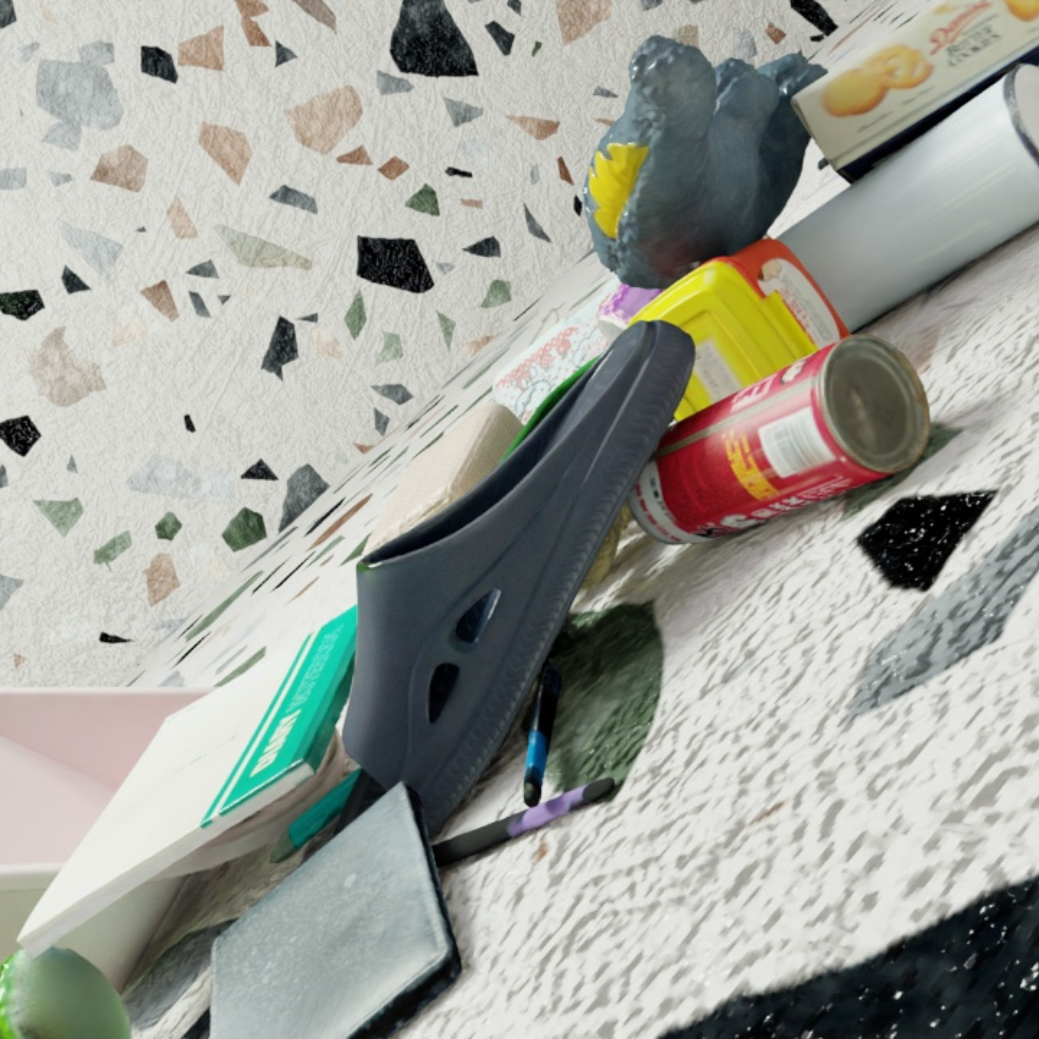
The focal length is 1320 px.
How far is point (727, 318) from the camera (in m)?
0.59
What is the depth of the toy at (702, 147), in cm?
69.7
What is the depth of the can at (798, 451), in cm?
53.3
